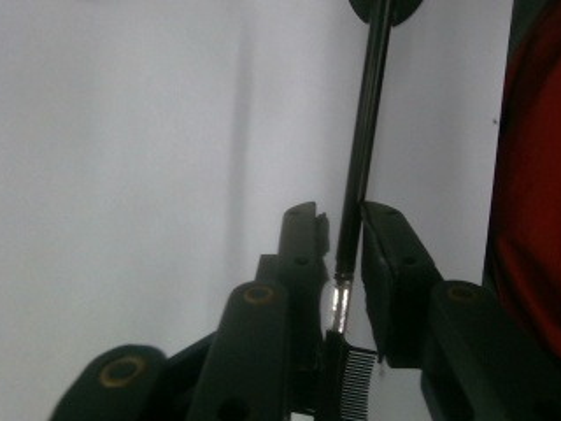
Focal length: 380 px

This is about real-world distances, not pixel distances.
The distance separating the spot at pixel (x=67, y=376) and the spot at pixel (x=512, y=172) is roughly 23.9 cm.
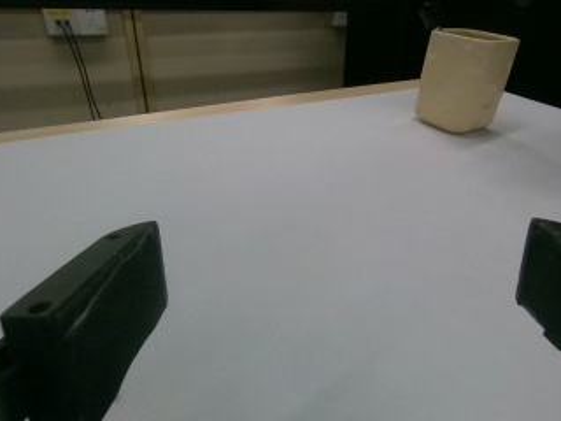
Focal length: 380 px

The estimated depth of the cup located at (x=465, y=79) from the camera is 41.4 cm.
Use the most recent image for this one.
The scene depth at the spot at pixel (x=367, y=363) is 18.6 cm.
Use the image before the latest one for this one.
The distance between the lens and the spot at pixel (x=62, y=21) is 16.6 cm.
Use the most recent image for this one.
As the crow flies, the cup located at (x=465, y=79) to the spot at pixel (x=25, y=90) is 134.6 cm.
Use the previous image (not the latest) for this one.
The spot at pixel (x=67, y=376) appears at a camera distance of 15.7 cm.
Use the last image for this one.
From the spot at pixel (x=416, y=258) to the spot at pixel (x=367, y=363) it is 9.5 cm.
